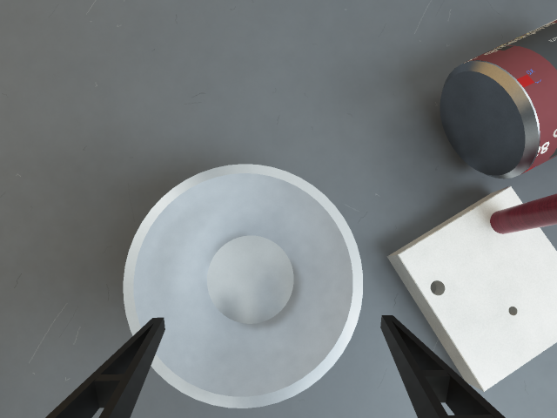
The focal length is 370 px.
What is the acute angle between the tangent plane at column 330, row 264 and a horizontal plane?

68°

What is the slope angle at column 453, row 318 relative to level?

0°

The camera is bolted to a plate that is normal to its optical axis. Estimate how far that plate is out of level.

11°

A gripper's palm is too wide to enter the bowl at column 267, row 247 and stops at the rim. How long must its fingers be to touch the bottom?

5.9 centimetres

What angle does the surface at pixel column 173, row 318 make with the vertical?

23°

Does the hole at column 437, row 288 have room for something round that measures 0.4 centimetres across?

Yes

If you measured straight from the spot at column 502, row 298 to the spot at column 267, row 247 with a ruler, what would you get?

14.4 centimetres

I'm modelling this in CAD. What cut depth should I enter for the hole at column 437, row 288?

1.2 centimetres

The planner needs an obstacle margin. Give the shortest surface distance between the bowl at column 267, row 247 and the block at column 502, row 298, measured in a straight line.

4.4 centimetres

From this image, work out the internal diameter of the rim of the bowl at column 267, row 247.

10.6 centimetres

